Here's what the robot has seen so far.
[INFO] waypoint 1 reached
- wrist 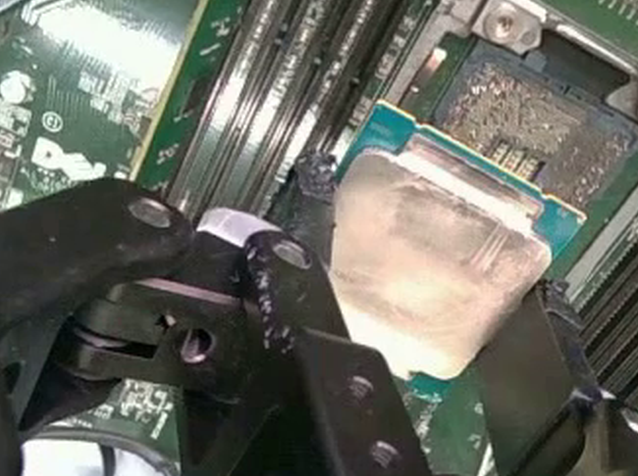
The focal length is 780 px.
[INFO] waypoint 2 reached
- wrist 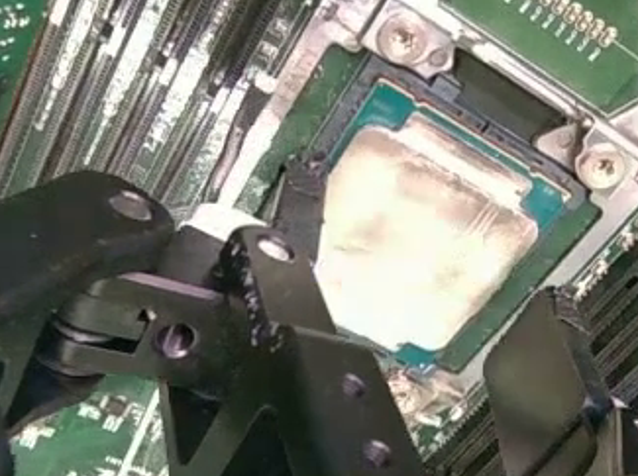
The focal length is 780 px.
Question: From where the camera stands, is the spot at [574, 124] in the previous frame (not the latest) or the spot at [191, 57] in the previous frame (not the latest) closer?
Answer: spot at [191, 57] in the previous frame (not the latest)

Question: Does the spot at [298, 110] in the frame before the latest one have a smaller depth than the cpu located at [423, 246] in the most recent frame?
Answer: No

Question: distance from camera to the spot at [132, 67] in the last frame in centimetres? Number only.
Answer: 14.8

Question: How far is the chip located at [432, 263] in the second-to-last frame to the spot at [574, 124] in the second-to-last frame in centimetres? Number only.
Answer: 7.4

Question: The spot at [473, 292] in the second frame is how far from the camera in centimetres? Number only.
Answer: 16.1

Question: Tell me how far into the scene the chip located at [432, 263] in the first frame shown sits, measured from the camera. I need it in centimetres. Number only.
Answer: 14.5

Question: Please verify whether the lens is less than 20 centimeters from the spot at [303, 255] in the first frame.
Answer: Yes

